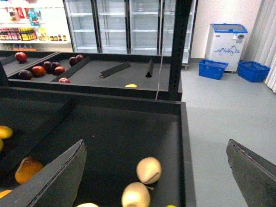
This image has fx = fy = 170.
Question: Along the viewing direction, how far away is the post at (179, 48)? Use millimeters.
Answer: It's roughly 738 millimeters from the lens.

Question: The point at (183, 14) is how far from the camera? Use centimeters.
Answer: It's 66.9 centimeters away.

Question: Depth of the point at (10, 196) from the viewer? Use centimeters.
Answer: 6.2 centimeters.

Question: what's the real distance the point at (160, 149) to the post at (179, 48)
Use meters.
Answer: Straight line: 0.433 meters.

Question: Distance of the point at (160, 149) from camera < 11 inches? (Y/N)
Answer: N

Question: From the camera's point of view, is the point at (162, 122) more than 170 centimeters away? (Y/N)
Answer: N

